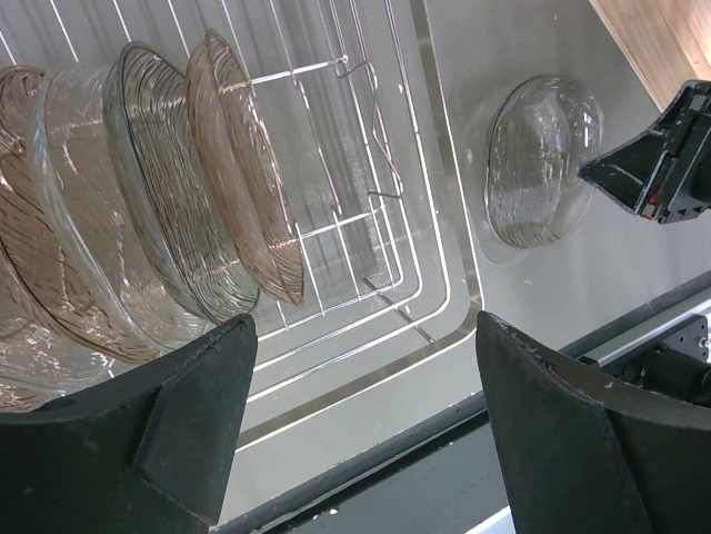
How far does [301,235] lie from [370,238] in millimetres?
59

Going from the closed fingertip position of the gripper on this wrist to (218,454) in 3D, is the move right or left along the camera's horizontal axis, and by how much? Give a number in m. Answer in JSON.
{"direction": "left", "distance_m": 0.038}

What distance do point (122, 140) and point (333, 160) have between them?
0.19 m

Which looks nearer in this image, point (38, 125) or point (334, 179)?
point (38, 125)

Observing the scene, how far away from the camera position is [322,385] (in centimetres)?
37.7

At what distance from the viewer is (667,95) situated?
0.43 meters

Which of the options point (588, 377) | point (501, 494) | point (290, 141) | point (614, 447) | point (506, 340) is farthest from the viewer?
point (501, 494)

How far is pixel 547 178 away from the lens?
419mm

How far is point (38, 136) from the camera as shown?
0.15m

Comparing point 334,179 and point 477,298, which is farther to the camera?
point 477,298

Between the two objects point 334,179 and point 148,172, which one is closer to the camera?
point 148,172

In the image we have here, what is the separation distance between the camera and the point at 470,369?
0.43 metres

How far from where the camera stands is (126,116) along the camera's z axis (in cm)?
16.3

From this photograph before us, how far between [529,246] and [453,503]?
28.1cm

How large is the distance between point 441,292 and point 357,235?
0.10 metres

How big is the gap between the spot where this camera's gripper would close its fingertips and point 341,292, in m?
0.21

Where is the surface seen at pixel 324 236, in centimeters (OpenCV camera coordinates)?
(-2.9, -2.5, 34.8)

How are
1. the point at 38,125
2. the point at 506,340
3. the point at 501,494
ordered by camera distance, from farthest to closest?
the point at 501,494 → the point at 38,125 → the point at 506,340

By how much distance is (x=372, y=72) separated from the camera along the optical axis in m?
0.34

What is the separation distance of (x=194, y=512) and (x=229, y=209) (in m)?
0.12

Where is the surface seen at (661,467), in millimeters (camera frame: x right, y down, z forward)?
(38, 25, 55)

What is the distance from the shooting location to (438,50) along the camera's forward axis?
0.35 metres

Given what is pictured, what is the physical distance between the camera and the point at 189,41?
286 millimetres

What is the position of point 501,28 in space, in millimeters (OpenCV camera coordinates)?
(120, -204, 367)

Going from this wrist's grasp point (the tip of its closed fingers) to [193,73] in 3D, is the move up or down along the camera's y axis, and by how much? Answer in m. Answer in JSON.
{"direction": "up", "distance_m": 0.100}

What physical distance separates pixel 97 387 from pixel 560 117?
0.44 metres

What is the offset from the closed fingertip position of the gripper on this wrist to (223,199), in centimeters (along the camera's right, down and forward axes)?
(-5.9, -4.8, 3.3)
